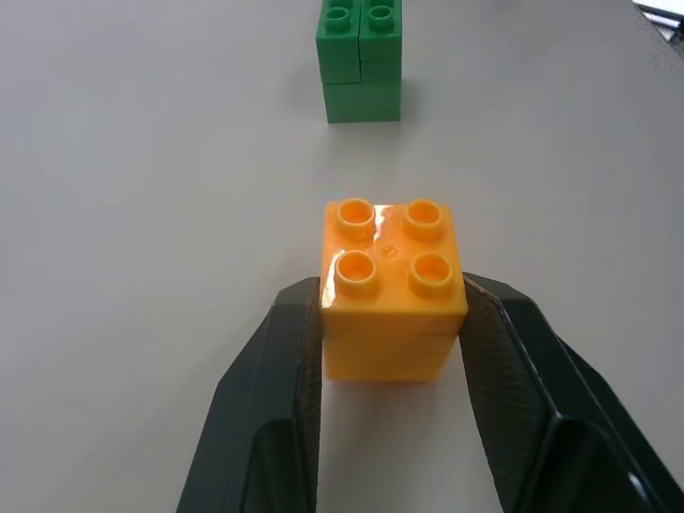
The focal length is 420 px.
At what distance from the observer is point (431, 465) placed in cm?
9.6

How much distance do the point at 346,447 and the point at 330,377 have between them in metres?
0.017

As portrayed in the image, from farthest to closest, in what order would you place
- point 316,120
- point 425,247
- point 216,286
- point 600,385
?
1. point 316,120
2. point 216,286
3. point 425,247
4. point 600,385

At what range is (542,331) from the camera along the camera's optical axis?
0.225 ft

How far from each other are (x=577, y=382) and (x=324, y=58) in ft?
0.450

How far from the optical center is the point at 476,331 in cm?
8.2

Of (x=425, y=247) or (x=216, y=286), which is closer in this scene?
(x=425, y=247)

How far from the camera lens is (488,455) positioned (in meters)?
0.080

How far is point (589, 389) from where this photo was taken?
6.2cm

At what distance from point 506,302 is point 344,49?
11.6 centimetres

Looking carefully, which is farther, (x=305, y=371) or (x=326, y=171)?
(x=326, y=171)

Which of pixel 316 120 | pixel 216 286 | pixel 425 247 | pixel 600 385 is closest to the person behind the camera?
pixel 600 385

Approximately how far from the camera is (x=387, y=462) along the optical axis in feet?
0.321

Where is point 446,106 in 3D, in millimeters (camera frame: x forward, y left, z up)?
(174, -43, 63)

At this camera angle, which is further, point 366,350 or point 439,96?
point 439,96

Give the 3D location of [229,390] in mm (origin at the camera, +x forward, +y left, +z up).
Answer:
(64, 17, -20)

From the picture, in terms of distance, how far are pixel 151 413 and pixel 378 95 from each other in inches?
5.29

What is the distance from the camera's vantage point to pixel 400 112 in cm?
17.1

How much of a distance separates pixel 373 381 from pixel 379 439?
0.045 feet

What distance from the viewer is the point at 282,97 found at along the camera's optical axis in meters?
0.186

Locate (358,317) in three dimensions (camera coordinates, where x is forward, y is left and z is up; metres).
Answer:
(0.086, -0.003, -0.012)

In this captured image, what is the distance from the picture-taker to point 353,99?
0.167 metres
